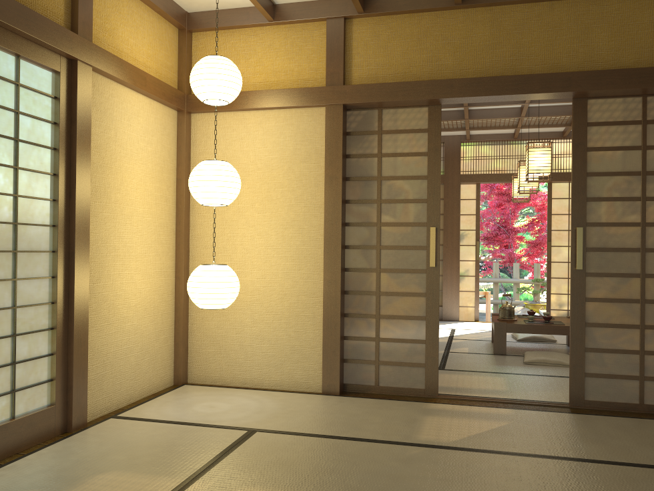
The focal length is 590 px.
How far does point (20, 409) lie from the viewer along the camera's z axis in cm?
321

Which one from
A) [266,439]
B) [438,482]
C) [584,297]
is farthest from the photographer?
[584,297]

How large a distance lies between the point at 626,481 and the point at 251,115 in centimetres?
356

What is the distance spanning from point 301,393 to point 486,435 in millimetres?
1528

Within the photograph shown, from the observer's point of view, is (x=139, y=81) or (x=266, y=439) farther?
(x=139, y=81)

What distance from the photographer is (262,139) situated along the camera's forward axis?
475 cm

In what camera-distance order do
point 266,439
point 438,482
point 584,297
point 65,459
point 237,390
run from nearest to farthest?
point 438,482 < point 65,459 < point 266,439 < point 584,297 < point 237,390

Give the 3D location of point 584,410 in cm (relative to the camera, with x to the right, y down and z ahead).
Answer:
(182, 117, 418)

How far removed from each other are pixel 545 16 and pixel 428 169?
4.41ft

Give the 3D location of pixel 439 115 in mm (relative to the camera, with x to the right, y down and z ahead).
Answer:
(859, -989, 4529)

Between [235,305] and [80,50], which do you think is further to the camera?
[235,305]

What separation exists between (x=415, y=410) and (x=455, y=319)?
221 inches

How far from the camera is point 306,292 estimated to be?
465 cm

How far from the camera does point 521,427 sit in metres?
3.73

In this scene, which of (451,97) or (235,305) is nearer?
(451,97)

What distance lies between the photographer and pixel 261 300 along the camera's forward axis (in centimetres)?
474

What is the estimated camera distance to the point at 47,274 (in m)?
3.41

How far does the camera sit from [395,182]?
4615 millimetres

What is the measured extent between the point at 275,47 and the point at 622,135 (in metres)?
2.69

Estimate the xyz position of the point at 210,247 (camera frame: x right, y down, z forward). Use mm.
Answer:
(-955, 16, 4852)

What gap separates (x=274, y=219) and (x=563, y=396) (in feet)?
8.62

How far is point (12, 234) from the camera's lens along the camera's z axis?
3.15 m

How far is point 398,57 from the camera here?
4.49 m
